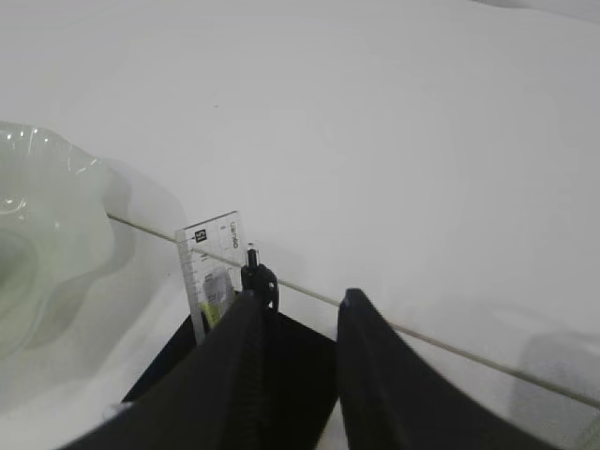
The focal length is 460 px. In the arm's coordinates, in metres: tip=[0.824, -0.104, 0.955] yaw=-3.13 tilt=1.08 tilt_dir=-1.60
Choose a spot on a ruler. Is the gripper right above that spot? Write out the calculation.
Ruler: at (211, 246)
Spot straight below the gripper: (280, 400)
Offset right in the picture ~ -0.030 m
Offset up in the picture ~ 0.052 m
Picture right, in the arm's axes = (cos(yaw), sin(yaw)) = (cos(-3.13), sin(-3.13)) = (-1.000, -0.012)
Picture up, in the arm's axes = (-sin(yaw), cos(yaw)) = (0.012, -1.000)
Move = offset right * picture right + offset up * picture up = -0.030 * (-1.000, -0.012) + 0.052 * (0.012, -1.000) = (0.031, -0.052) m
Target = tip + move = (0.824, -0.104) + (0.031, -0.052) = (0.855, -0.156) m
Length of the move = sqrt(0.031**2 + (-0.052)**2) = 0.061 m
Lined up (within 0.02 m)? 0.061 >= 0.02, so no
